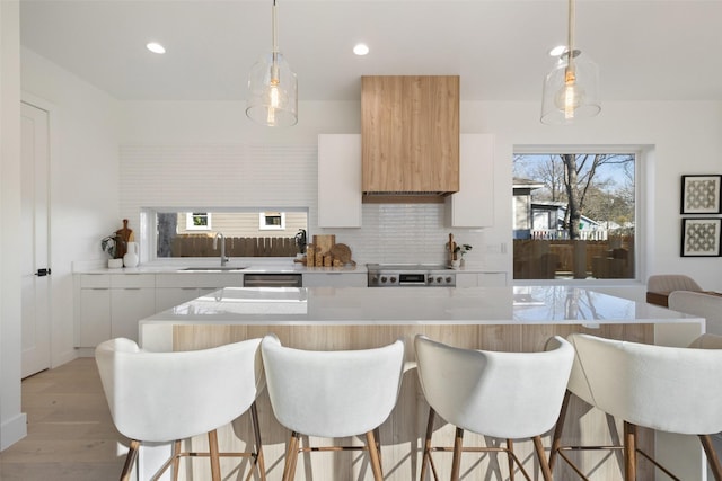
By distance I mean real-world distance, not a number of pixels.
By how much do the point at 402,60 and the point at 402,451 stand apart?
9.77 feet

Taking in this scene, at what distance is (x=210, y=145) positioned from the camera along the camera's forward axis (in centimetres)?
397

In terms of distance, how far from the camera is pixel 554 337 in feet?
4.28

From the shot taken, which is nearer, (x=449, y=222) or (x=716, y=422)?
(x=716, y=422)

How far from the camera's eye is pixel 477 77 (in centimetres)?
341

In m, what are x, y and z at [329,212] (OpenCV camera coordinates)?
(-0.33, -0.30, 3.62)

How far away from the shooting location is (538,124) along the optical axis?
400cm

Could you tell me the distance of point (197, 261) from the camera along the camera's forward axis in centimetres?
411

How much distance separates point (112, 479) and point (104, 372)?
1110 mm

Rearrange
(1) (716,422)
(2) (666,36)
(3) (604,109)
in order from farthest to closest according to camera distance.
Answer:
(3) (604,109) > (2) (666,36) > (1) (716,422)

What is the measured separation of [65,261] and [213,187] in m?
1.55

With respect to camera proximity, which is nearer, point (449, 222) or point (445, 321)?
point (445, 321)

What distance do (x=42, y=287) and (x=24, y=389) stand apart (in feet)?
2.76

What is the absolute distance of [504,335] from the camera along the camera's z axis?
1.50 meters

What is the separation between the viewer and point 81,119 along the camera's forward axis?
3469 mm

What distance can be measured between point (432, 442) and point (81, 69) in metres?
4.23

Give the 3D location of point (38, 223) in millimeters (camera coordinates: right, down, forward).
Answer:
(-2844, -149, 3037)

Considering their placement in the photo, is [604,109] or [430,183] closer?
[430,183]

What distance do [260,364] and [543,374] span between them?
1.02 meters

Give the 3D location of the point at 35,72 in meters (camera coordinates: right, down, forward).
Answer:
(-2.84, -1.47, 3.00)

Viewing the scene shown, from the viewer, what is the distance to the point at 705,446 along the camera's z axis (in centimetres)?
118

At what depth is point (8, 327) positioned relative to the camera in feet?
6.63

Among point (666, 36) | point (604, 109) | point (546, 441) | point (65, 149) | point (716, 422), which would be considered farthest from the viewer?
point (604, 109)
